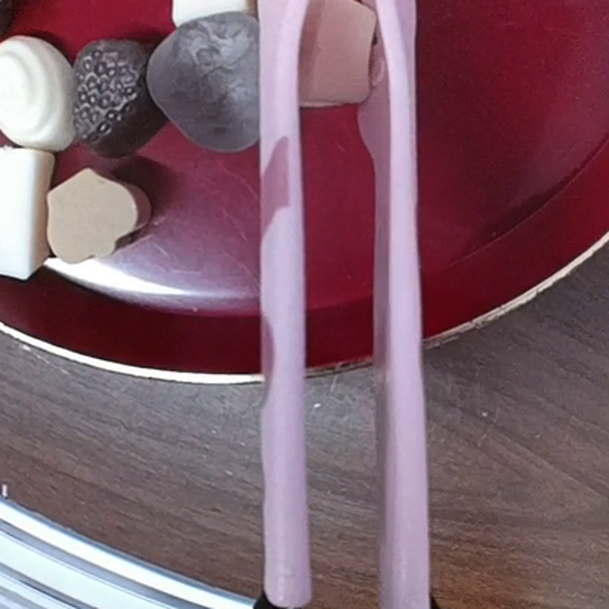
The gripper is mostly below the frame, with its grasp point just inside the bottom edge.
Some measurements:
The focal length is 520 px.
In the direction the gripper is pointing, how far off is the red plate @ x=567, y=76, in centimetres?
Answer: 8.3 cm.
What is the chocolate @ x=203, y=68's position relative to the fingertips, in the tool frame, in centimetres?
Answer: 3.3 cm left, 9.8 cm up, 5.8 cm forward.
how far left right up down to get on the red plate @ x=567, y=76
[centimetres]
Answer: 6.4 cm right, 10.1 cm up.
